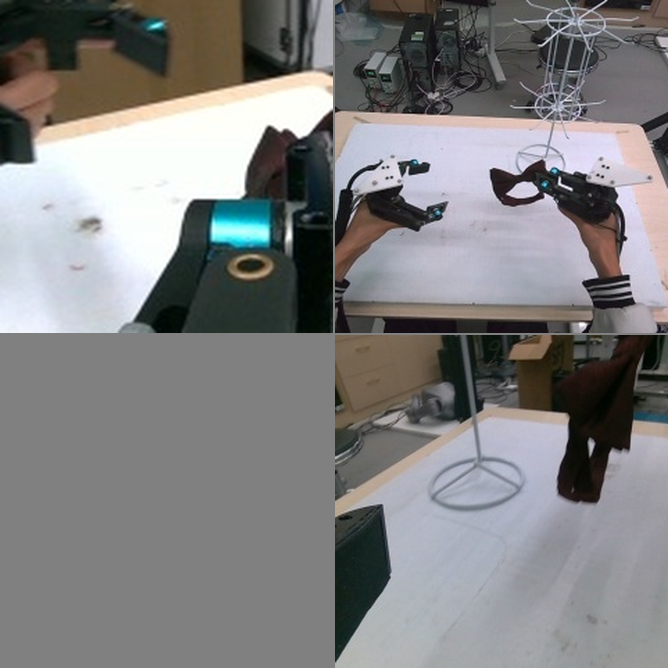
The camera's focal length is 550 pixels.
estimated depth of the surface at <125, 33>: 31 centimetres.
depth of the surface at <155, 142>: 61 centimetres.
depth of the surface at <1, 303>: 41 centimetres.
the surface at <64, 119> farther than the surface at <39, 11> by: 185 centimetres.
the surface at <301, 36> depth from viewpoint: 139 centimetres.
